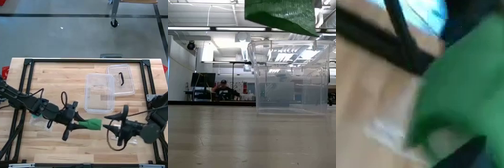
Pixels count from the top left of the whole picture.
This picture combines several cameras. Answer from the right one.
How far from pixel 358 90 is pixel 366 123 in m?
0.07

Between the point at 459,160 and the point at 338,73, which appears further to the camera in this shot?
the point at 338,73

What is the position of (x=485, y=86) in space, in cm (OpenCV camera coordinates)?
(2.7, 0.1, 14.1)

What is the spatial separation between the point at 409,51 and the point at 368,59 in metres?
0.07

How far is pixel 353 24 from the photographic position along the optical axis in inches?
27.09

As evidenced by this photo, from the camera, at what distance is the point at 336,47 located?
639 millimetres

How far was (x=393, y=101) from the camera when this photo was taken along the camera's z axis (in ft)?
1.99

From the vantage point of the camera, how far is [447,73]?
5.86 inches

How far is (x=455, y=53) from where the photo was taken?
160 mm

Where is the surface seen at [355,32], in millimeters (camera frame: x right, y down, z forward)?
(-110, -92, 673)

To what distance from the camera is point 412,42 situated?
26.07 inches

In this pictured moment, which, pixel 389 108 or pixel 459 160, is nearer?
pixel 459 160

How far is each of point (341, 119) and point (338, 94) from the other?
0.156ft

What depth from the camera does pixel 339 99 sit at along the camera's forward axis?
558 mm

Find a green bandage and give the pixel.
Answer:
(474, 116)

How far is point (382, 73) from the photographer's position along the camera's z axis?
649 mm

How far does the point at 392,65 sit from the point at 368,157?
0.733 ft
